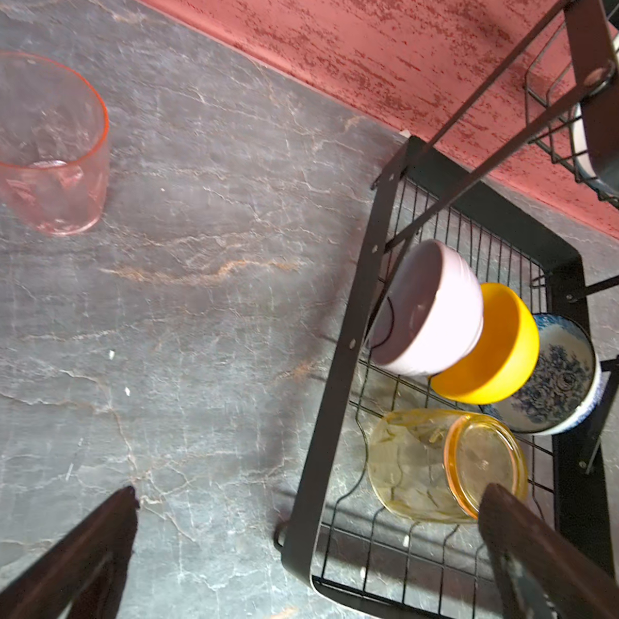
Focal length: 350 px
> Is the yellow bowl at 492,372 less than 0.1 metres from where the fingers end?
Nope.
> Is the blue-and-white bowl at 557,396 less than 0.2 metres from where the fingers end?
Nope.
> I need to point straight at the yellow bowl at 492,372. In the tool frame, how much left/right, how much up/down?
0.152 metres to the right, 0.083 metres down.
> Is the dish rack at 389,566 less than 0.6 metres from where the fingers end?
Yep.
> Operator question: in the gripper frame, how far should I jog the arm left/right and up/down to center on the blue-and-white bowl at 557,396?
0.253 metres to the right, 0.142 metres down.
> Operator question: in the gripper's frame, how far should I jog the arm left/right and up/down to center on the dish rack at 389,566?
0.071 metres to the right, 0.227 metres down.
